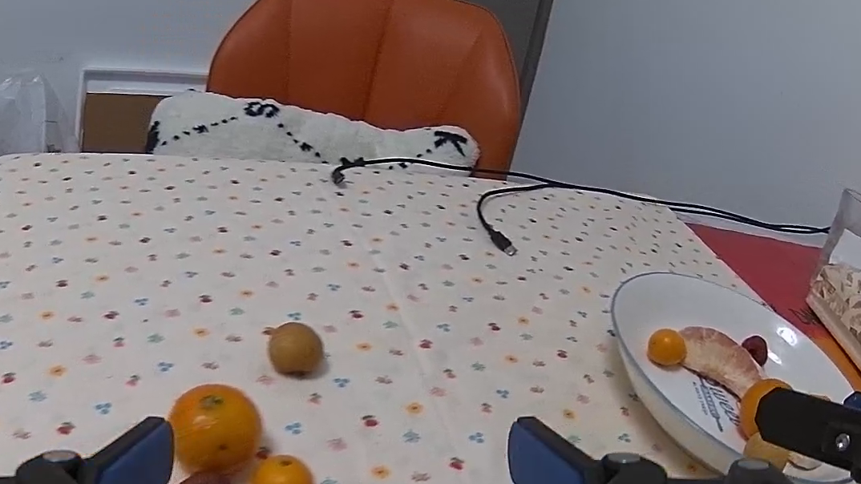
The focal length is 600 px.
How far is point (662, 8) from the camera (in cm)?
119.1
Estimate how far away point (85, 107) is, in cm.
151.6
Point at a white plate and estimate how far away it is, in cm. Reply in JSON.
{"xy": [700, 300], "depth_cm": 38.7}
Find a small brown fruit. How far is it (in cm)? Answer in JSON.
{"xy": [294, 343], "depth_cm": 29.3}
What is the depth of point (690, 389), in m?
0.334
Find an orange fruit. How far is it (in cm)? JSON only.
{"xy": [280, 481], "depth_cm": 21.9}
